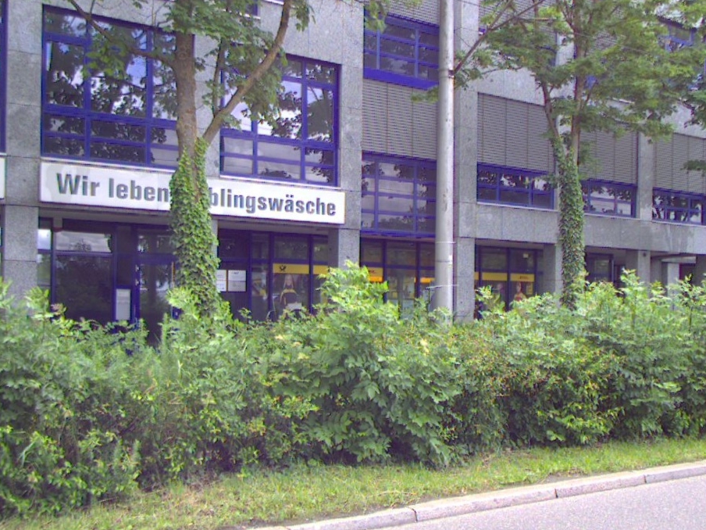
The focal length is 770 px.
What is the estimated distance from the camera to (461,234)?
2050 cm

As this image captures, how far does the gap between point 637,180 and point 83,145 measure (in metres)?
17.3

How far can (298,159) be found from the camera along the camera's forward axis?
17.7 metres

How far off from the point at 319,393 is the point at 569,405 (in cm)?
288

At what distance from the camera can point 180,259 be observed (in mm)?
11324

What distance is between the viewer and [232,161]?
54.5 feet

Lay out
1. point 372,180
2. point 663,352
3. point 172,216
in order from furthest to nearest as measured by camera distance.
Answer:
point 372,180 → point 172,216 → point 663,352

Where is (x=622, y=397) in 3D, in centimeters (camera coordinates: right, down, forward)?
(277, 132, 821)

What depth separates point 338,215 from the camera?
17.9 metres

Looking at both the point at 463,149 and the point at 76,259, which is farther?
the point at 463,149

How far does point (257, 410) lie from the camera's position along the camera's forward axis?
5908mm

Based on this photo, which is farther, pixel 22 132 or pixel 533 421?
pixel 22 132

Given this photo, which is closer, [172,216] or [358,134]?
[172,216]

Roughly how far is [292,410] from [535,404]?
283cm

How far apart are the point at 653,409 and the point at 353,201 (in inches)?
419

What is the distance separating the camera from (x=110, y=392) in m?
5.27

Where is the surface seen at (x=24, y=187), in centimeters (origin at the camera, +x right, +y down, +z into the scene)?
(-612, -140, 1390)

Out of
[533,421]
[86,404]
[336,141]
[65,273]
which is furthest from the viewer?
[336,141]

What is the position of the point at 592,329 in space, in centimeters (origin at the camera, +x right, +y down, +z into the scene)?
(242, 64, 808)

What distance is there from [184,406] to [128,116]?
10644mm

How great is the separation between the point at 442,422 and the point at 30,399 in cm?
390

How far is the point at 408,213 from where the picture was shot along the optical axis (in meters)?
20.2

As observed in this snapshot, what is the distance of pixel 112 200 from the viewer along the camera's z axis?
14.8 m
